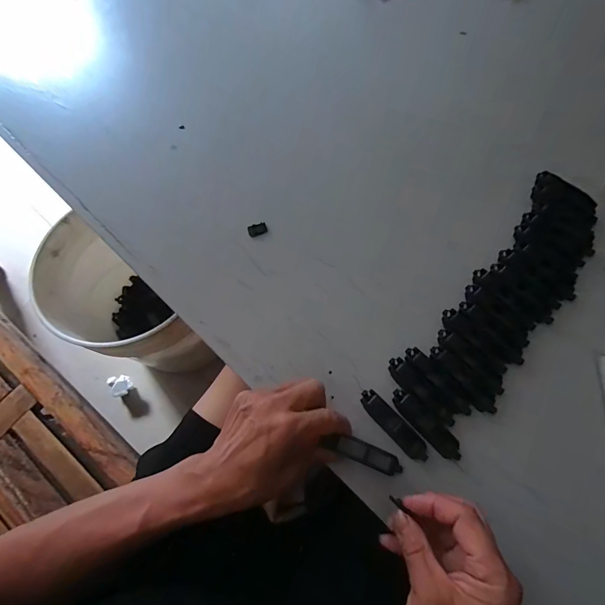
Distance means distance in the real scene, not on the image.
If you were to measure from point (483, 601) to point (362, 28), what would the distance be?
2.166 feet

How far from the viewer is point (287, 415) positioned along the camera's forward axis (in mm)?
260

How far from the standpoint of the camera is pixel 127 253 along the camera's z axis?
387 millimetres

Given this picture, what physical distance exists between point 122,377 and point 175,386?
12.5 centimetres

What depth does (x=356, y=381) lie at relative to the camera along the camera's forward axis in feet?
1.120

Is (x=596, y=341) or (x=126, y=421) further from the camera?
(x=126, y=421)

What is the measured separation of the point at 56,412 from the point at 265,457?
51.3 centimetres

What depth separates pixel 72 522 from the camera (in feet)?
0.894

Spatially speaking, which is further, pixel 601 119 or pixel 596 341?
pixel 601 119

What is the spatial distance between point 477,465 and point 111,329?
0.829 meters

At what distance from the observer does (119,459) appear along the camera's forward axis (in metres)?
0.549

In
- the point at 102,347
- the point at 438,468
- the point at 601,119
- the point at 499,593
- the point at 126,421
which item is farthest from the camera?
the point at 126,421

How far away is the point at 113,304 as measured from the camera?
2.810ft

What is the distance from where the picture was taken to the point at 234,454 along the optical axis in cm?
26.6

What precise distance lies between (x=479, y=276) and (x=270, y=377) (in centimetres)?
23.5

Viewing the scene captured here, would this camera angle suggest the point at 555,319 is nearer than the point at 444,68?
Yes

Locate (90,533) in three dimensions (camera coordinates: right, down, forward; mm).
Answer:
(-160, 174, 266)

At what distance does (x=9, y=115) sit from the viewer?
447mm

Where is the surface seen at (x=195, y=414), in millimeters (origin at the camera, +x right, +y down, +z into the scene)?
(-132, 137, 435)

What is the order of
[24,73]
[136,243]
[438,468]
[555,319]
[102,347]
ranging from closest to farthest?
[438,468], [555,319], [136,243], [24,73], [102,347]

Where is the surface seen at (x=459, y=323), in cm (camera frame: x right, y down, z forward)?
(14.9, 2.0, 33.5)

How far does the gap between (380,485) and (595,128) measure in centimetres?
79.4

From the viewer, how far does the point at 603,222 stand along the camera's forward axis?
38.4 cm
